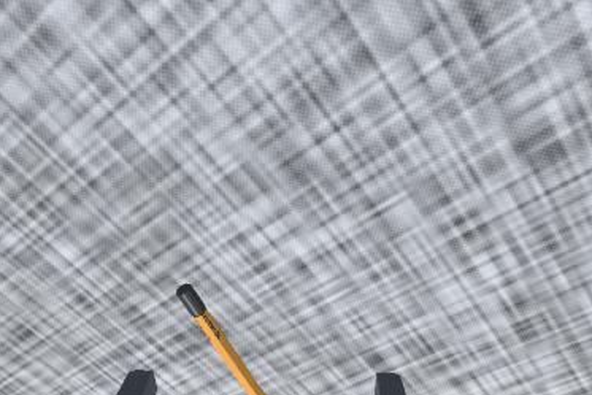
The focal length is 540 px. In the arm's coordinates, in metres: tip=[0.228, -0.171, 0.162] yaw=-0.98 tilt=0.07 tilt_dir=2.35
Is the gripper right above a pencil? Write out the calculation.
Pencil: at (242, 371)
Spot straight below the gripper: (309, 151)
Gap right in the picture ≈ -0.032 m
Gap up in the picture ≈ -0.110 m
Picture right, in the arm's axes = (cos(yaw), sin(yaw)) = (cos(-0.98), sin(-0.98)) = (0.557, -0.830)
Picture up, in the arm's axes = (-sin(yaw), cos(yaw)) = (0.830, 0.557)
Move = gap right × picture right + gap up × picture up = -0.032 × (0.557, -0.830) + (-0.110) × (0.830, 0.557) = (-0.109, -0.035) m
New position = tip + move = (0.228, -0.171) + (-0.109, -0.035) = (0.119, -0.206) m
Length of the move = √((-0.109)² + (-0.035)²) = 0.114 m
Lined up (within 0.02 m)? 0.114 ≥ 0.02, so no
